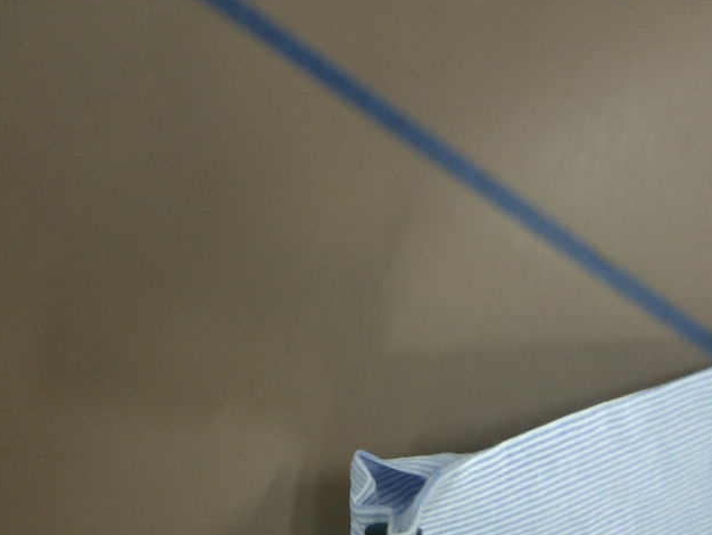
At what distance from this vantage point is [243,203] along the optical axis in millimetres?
195

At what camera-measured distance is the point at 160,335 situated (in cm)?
18.4

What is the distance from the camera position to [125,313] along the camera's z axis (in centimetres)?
18.2

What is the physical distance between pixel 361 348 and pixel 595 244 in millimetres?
111

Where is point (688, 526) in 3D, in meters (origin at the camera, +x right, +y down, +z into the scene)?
(0.146, 0.114, 0.230)

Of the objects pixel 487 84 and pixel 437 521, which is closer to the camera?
pixel 437 521

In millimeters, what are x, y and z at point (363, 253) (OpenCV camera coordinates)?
(3, -5, 203)

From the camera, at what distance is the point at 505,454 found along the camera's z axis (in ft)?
0.681

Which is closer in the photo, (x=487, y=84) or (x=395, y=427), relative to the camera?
(x=395, y=427)

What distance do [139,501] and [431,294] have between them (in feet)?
0.415

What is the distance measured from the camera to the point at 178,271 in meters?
0.187

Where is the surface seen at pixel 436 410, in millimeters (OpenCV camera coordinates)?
(31, 55, 202)

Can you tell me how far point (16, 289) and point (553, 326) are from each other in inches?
7.82

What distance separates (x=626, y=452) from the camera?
0.224 meters

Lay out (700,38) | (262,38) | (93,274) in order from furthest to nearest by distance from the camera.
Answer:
(700,38)
(262,38)
(93,274)

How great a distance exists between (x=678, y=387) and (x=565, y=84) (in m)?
0.139

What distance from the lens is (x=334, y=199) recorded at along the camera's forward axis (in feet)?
0.665

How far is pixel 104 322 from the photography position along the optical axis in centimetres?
18.0

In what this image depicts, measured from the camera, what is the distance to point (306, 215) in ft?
0.655

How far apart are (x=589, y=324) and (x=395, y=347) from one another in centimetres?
8.5

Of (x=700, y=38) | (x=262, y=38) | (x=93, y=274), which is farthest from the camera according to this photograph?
(x=700, y=38)

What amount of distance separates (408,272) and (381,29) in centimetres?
9.9
